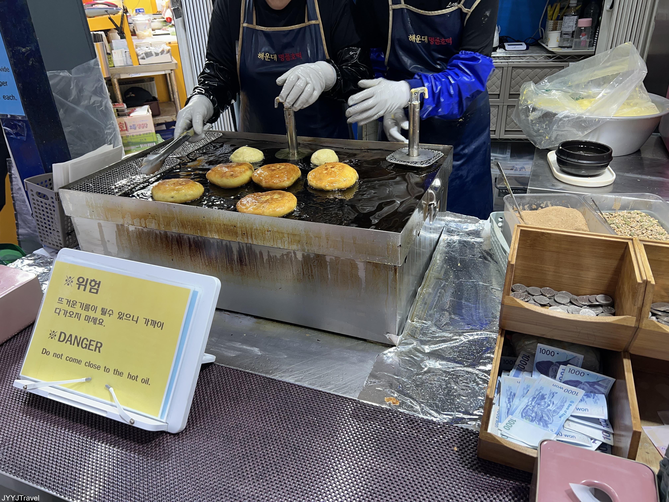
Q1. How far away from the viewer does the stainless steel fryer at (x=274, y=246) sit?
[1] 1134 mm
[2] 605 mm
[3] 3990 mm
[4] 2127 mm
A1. 1

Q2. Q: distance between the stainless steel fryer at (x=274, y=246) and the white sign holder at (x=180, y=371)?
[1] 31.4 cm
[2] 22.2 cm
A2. 1

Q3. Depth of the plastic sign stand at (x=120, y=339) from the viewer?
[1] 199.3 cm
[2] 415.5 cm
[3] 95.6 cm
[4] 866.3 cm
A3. 3

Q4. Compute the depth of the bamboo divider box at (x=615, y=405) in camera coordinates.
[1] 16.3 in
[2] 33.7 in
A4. 2

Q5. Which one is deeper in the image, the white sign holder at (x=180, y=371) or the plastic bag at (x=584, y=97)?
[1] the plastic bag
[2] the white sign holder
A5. 1

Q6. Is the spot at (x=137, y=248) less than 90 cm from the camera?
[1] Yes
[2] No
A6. 2

